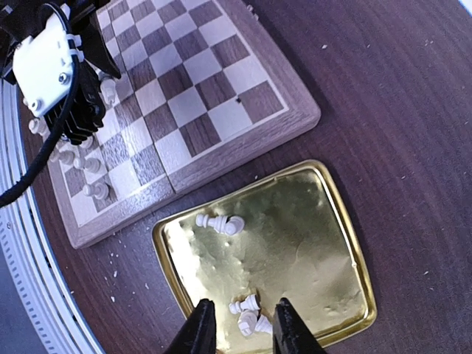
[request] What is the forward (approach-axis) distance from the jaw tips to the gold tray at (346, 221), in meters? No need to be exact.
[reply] ~0.11 meters
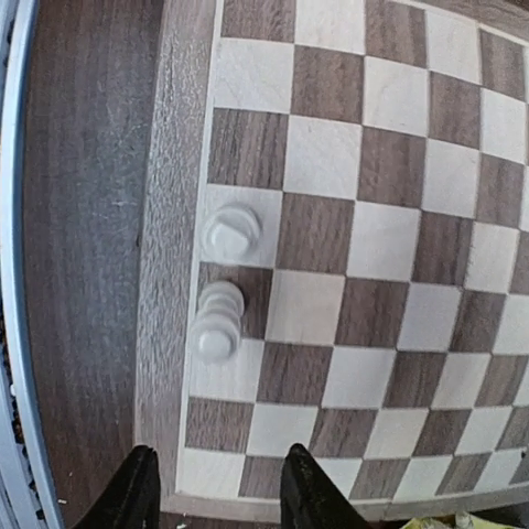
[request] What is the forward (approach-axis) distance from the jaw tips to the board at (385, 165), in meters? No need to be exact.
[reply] ~0.08 meters
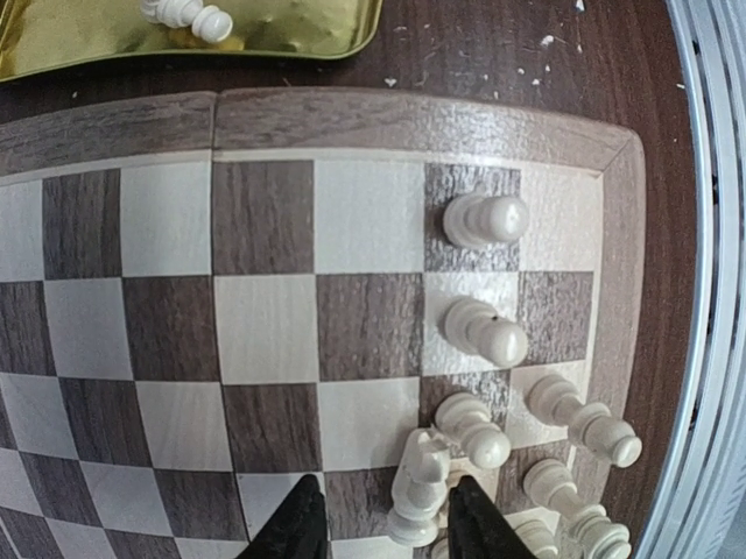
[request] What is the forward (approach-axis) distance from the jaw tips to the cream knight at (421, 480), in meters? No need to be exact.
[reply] ~0.01 meters
